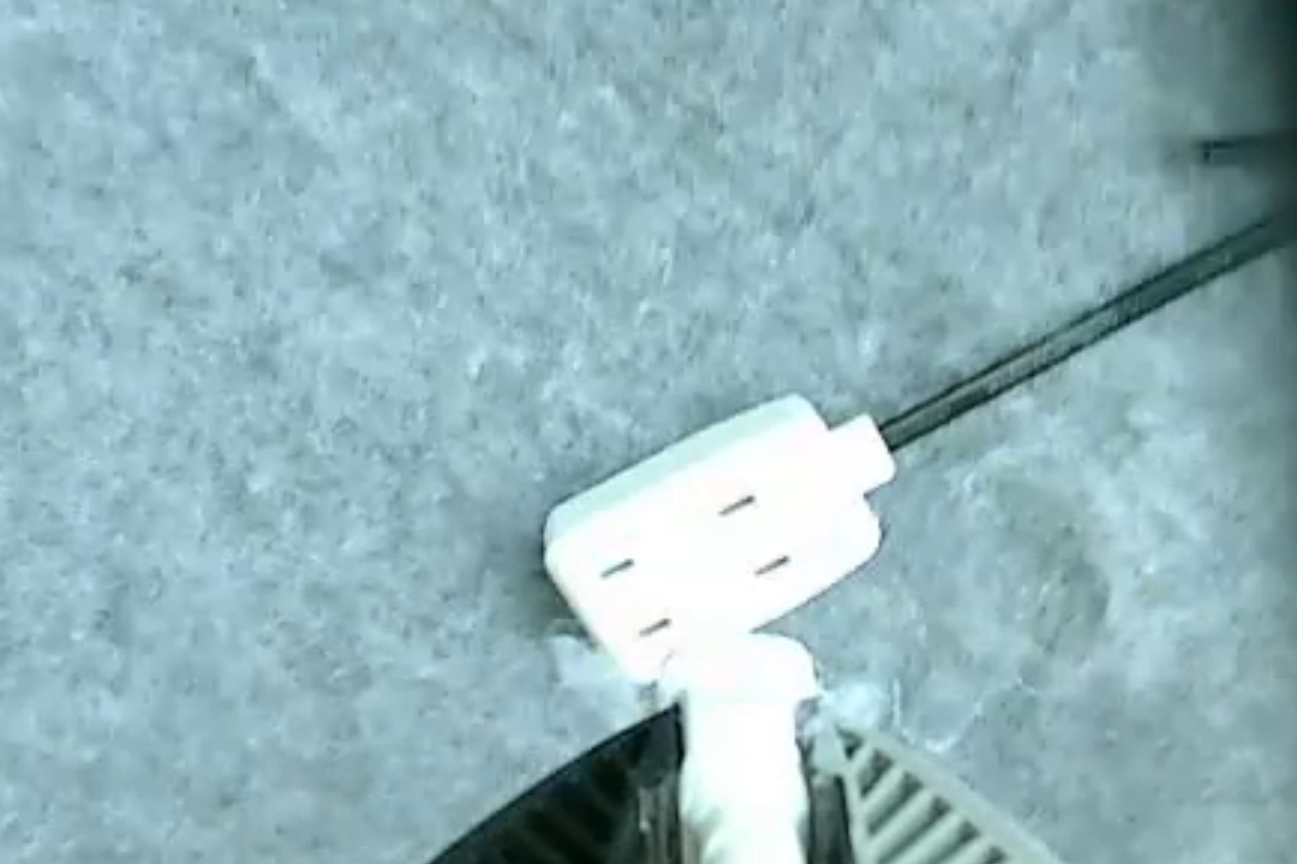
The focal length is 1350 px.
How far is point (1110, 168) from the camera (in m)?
0.218
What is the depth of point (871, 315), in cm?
22.2
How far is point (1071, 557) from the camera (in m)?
0.243
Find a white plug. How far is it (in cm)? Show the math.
Location: (733, 527)
Opposite edges: (576, 610), (886, 448)
Span in pixels = √((886 − 576)² + (610 − 448)²) = 350 px
True span ≈ 5.8 cm
Distance = focal length × true span / span in pixels = 1350 × 5.8 / 350 = 22.4 cm
